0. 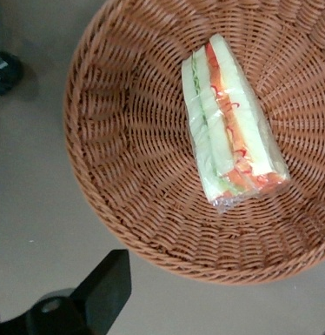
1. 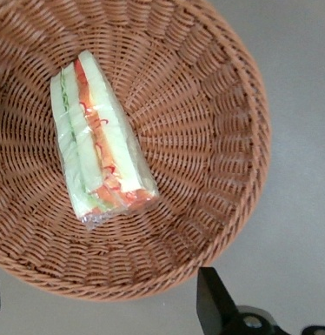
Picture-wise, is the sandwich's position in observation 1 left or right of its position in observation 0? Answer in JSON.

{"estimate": "left"}

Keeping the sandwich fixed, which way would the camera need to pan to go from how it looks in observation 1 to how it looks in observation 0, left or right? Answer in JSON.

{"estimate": "left"}

